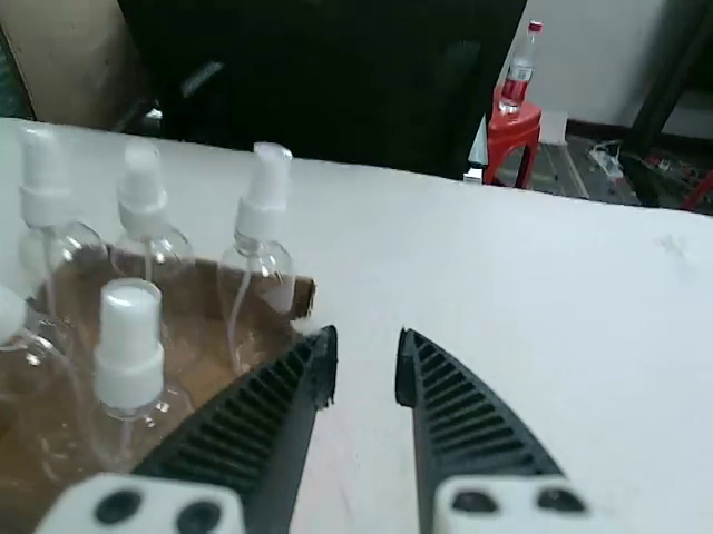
[request] what depth is the red stool near x=517, y=122 at
Use cm.
[reply] 118.8
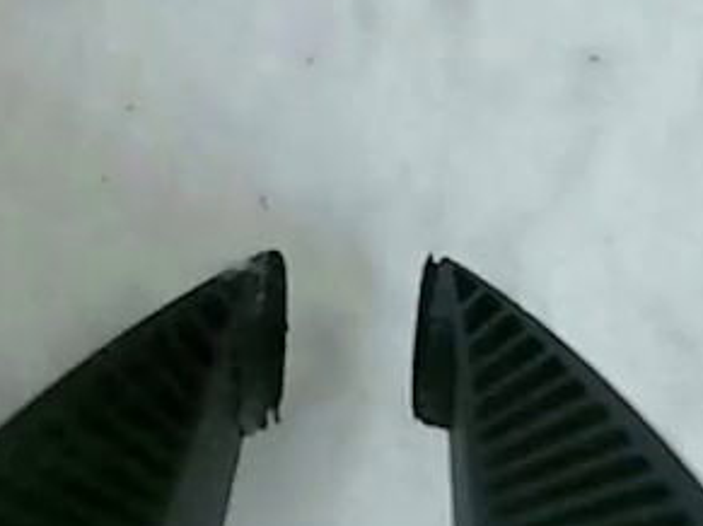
[request] what depth is the surface at x=629, y=201 at
Use cm.
[reply] 18.7
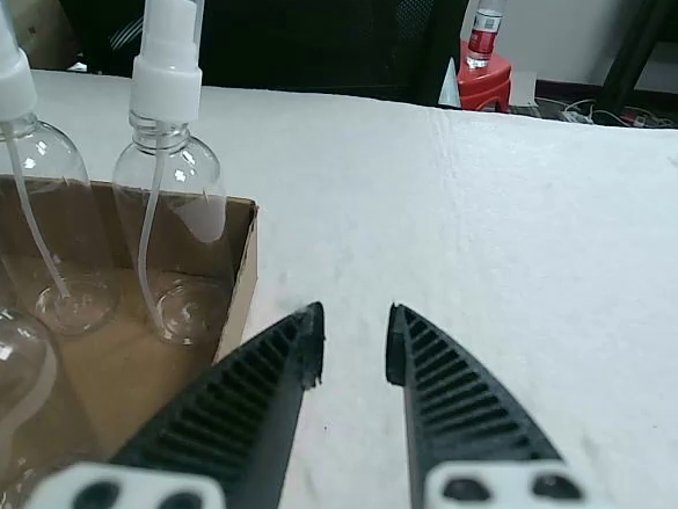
[request] what depth is the surface at x=227, y=165 at
Use cm.
[reply] 44.9
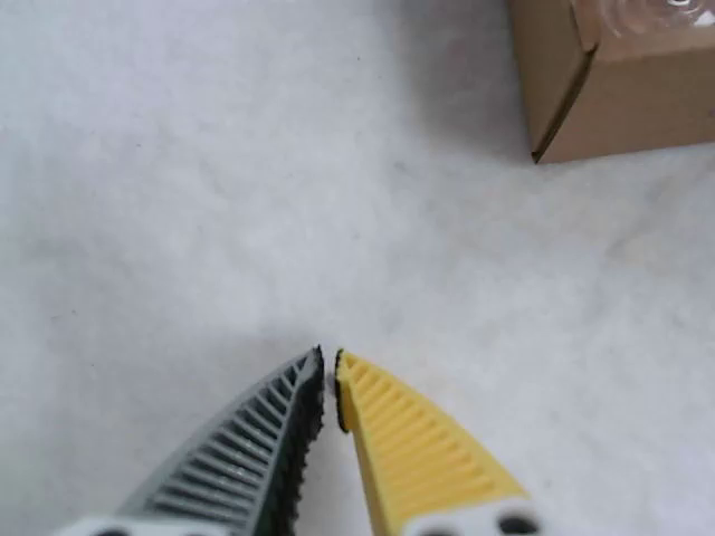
[request] what depth is the box near x=609, y=95 at
Use cm.
[reply] 11.8
